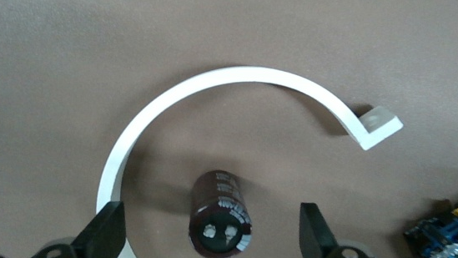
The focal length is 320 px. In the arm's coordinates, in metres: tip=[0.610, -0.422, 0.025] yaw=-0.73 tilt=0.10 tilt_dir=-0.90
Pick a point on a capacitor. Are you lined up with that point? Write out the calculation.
Capacitor: at (220, 213)
Going straight down, the gripper lands at: (212, 227)
Gap right in the picture ≈ 0.004 m
Gap up in the picture ≈ 0.014 m
Picture right, in the arm's axes = (cos(yaw), sin(yaw)) = (cos(-0.73), sin(-0.73)) = (0.745, -0.667)
Picture up, in the arm's axes = (-sin(yaw), cos(yaw)) = (0.667, 0.745)
Move = gap right * picture right + gap up * picture up = 0.004 * (0.745, -0.667) + 0.014 * (0.667, 0.745) = (0.012, 0.008) m
New position = tip + move = (0.610, -0.422) + (0.012, 0.008) = (0.622, -0.414) m
Distance to move = sqrt(0.012^2 + 0.008^2) = 0.014 m
Lined up (within 0.02 m)? 0.014 < 0.02, so yes
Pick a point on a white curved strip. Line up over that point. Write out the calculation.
White curved strip: at (211, 79)
Going straight down, the gripper lands at: (212, 227)
Gap right in the picture ≈ 0.003 m
Gap up in the picture ≈ 0.075 m
Picture right, in the arm's axes = (cos(yaw), sin(yaw)) = (cos(-0.73), sin(-0.73)) = (0.745, -0.667)
Picture up, in the arm's axes = (-sin(yaw), cos(yaw)) = (0.667, 0.745)
Move = gap right * picture right + gap up * picture up = 0.003 * (0.745, -0.667) + 0.075 * (0.667, 0.745) = (0.052, 0.054) m
New position = tip + move = (0.610, -0.422) + (0.052, 0.054) = (0.662, -0.368) m
Distance to move = sqrt(0.052^2 + 0.054^2) = 0.075 m
Lined up before the move (within 0.02 m)? 0.075 >= 0.02, so no
